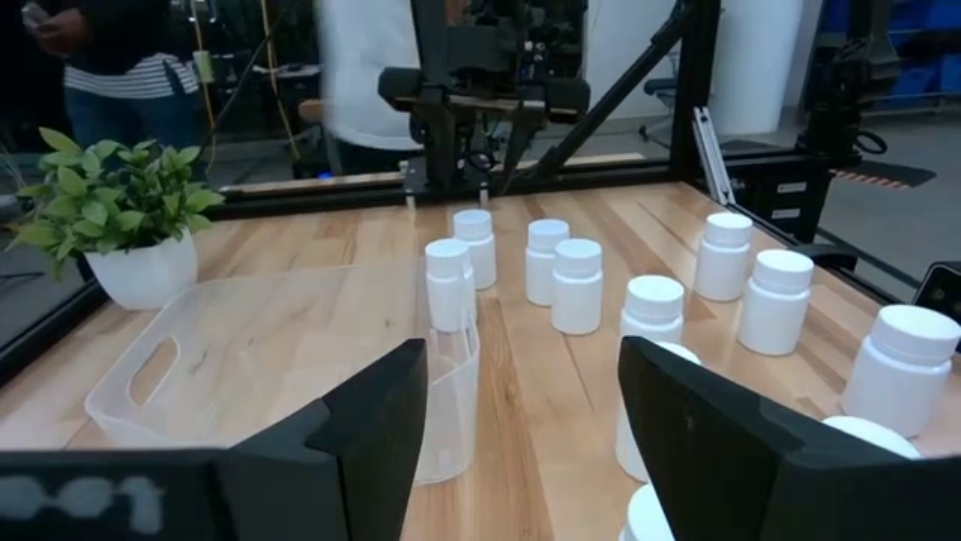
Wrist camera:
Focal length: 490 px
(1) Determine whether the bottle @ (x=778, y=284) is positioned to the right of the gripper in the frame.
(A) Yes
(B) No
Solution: (A) Yes
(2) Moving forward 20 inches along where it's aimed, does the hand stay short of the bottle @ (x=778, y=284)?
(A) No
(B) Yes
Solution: (A) No
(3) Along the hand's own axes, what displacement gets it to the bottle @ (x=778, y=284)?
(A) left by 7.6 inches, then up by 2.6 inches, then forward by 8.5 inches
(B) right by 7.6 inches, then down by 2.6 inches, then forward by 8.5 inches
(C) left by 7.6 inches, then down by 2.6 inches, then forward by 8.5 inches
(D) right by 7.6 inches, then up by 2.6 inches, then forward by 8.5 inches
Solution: (B) right by 7.6 inches, then down by 2.6 inches, then forward by 8.5 inches
